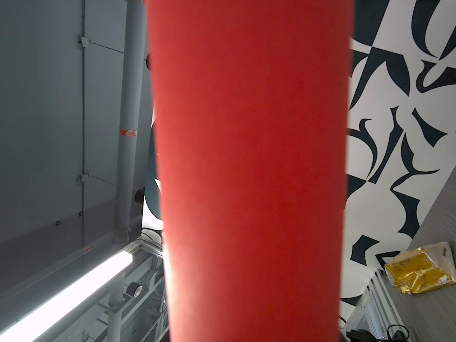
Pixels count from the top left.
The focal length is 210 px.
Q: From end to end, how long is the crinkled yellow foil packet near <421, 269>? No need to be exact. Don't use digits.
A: One hundred forty-eight millimetres
